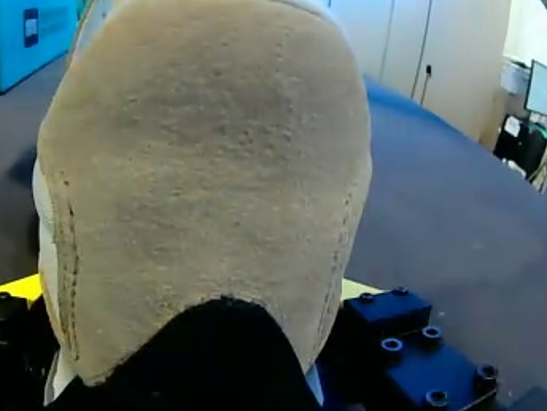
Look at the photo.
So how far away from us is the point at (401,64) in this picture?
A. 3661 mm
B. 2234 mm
B
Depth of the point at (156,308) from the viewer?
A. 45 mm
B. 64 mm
B
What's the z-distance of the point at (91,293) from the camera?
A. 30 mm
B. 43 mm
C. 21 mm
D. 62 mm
D
